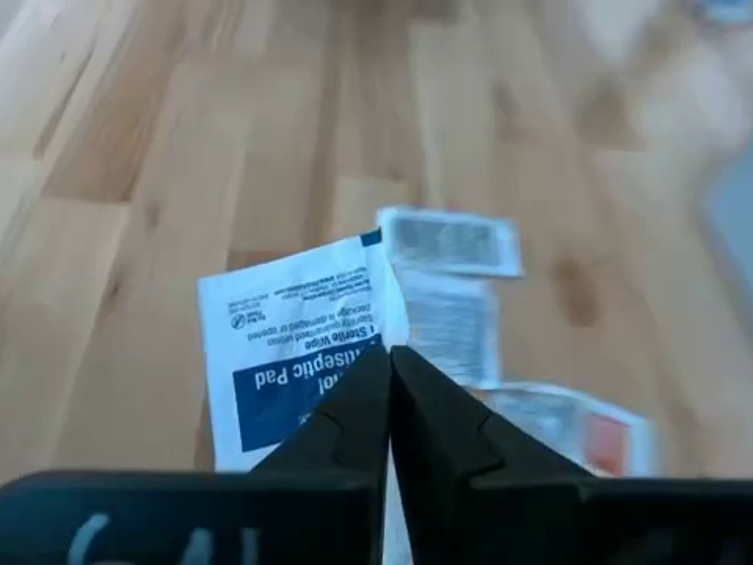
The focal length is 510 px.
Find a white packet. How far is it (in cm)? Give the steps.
Location: (587, 429)
Opposite edges: (494, 391), (656, 462)
Apparent size = sqrt((656 - 494)^2 + (462 - 391)^2) = 177 px
Real size: about 6.4 cm
Distance = focal length * real size / apparent size = 510 * 6.4 / 177 = 18.4 cm
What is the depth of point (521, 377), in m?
0.198
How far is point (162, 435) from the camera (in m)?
0.169
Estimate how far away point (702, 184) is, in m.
0.279
